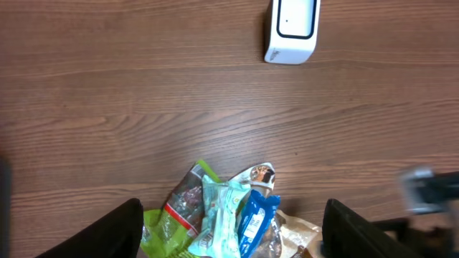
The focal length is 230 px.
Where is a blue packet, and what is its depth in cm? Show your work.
Location: (257, 214)
Opposite edges: (238, 216), (266, 230)
Span in the image = √((266 − 238)² + (230 − 216)²) = 31 px
True span ≈ 4.8 cm
Depth = focal length × true span / span in the image = 230 × 4.8 / 31 = 35.6 cm
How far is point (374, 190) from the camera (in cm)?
47.5
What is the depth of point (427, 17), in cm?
56.1
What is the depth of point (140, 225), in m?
0.09
